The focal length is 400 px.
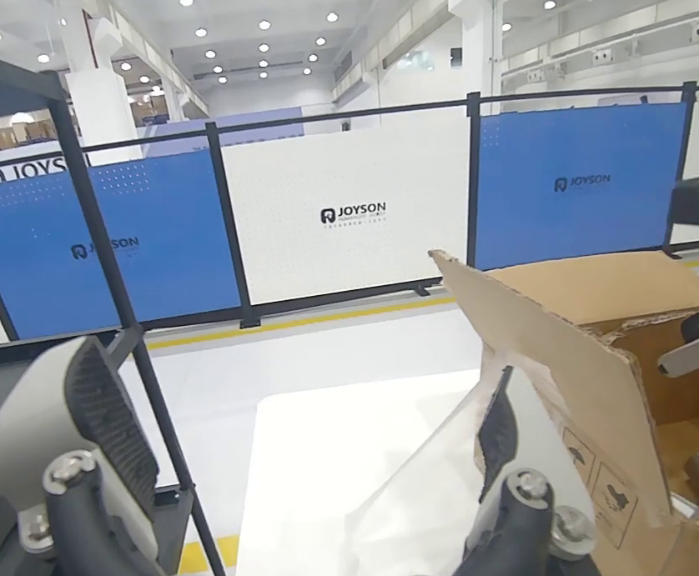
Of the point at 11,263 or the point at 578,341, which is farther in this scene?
the point at 11,263

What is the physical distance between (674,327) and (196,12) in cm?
597.5

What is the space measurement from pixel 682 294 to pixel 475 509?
13.23 inches

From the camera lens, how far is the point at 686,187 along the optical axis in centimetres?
31.3

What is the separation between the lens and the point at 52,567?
2.46 inches

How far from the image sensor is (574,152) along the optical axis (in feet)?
8.797

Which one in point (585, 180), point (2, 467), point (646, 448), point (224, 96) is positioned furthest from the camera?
point (224, 96)

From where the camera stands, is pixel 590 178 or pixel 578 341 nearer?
pixel 578 341

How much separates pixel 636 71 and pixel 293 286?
15.996 feet

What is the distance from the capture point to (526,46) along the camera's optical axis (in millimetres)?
5201

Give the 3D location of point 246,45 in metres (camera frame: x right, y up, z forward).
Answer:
(-1.376, 3.209, 5.567)

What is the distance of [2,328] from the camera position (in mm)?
2134

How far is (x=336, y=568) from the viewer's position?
342mm

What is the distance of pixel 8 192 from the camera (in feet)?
6.573

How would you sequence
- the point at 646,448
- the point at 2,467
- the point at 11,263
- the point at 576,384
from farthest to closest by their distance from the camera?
1. the point at 11,263
2. the point at 576,384
3. the point at 646,448
4. the point at 2,467

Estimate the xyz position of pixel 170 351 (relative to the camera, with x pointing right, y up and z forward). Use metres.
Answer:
(-1.068, -0.369, 2.269)

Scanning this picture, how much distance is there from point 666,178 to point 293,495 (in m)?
3.391

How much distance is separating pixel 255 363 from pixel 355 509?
174.5 centimetres

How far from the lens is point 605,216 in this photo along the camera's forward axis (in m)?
2.856

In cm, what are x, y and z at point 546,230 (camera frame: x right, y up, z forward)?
(127.5, 36.5, 279.8)

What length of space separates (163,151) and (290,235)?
0.847 meters

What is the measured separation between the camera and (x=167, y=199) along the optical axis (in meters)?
2.249

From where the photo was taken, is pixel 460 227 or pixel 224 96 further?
pixel 224 96
